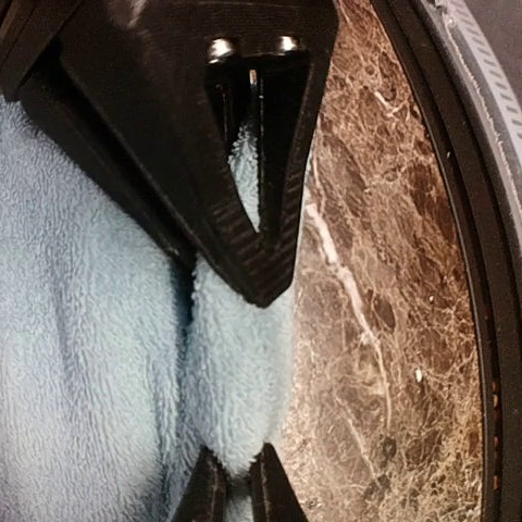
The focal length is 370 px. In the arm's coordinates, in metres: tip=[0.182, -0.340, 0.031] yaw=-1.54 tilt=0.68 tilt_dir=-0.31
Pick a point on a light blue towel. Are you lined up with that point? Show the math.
Light blue towel: at (66, 374)
Spot straight below the gripper: (239, 460)
Gap right in the image ≈ -0.046 m
Gap up in the image ≈ 0.024 m
Image right, in the arm's axes = (cos(yaw), sin(yaw)) = (cos(-1.54), sin(-1.54)) = (0.031, -1.000)
Image up, in the arm's axes = (-sin(yaw), cos(yaw)) = (1.000, 0.031)
Move = gap right × image right + gap up × image up = -0.046 × (0.031, -1.000) + 0.024 × (1.000, 0.031) = (0.023, 0.047) m
Goal = tip + move = (0.182, -0.340) + (0.023, 0.047) = (0.205, -0.293) m
Length of the move = √(0.023² + 0.047²) = 0.052 m
Lined up (within 0.02 m)? 0.052 ≥ 0.02, so no
